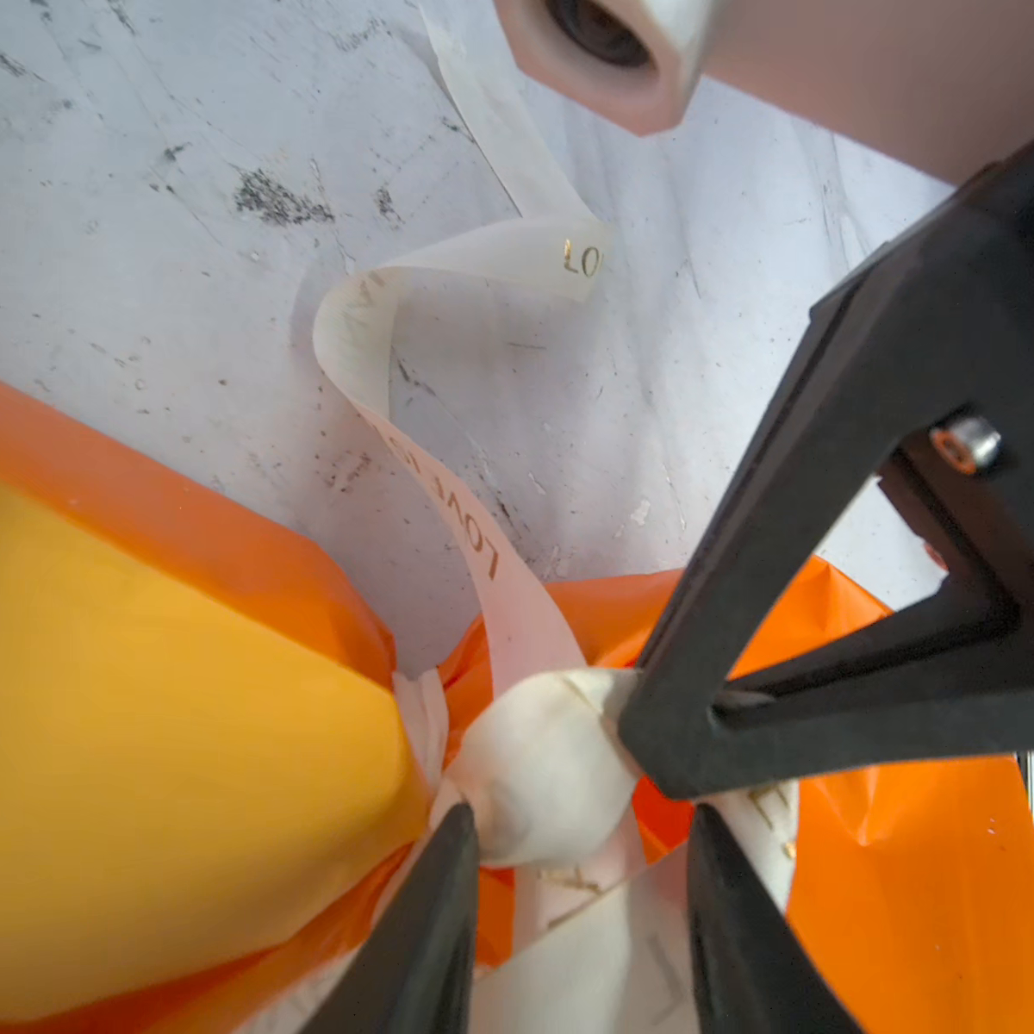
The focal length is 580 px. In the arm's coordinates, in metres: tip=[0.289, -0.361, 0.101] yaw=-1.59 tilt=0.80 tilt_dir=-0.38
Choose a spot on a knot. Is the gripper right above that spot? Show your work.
Knot: at (546, 778)
Spot straight below the gripper: (585, 845)
Offset right in the image: about -0.007 m
Offset up in the image: about 0.010 m
Image right, in the arm's axes = (cos(yaw), sin(yaw)) = (cos(-1.59), sin(-1.59)) = (-0.019, -1.000)
Image up, in the arm's axes = (-sin(yaw), cos(yaw)) = (1.000, -0.019)
Move = offset right * image right + offset up * image up = -0.007 * (-0.019, -1.000) + 0.010 * (1.000, -0.019) = (0.010, 0.007) m
New position = tip + move = (0.289, -0.361) + (0.010, 0.007) = (0.299, -0.354) m
Distance to move = sqrt(0.010^2 + 0.007^2) = 0.012 m
Lined up (within 0.02 m)? 0.012 < 0.02, so yes
